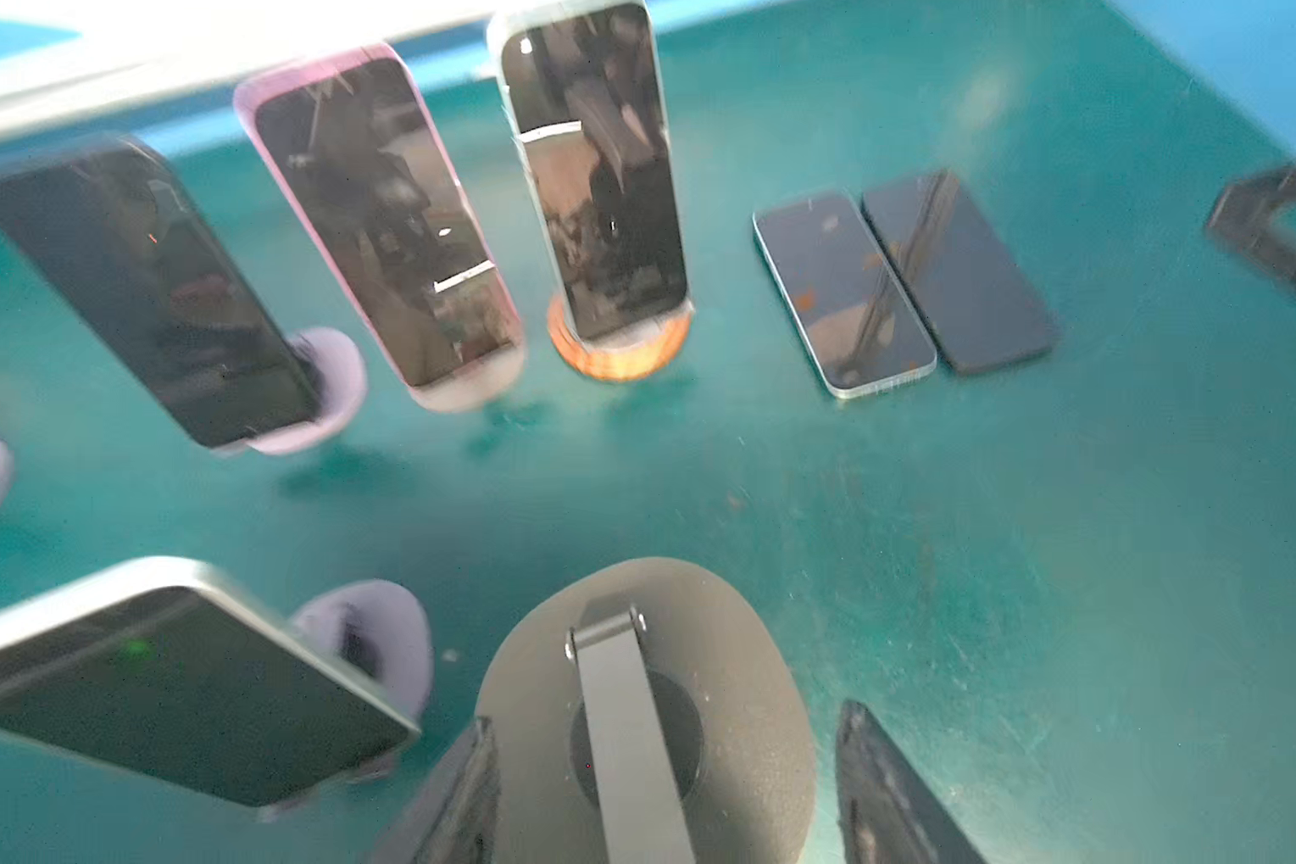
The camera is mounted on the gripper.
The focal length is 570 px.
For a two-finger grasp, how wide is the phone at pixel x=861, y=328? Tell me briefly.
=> The width of the phone at pixel x=861, y=328 is 7.3 centimeters.
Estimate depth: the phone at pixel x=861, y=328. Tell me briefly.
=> Looking through the camera, the phone at pixel x=861, y=328 is about 35.2 centimeters away.
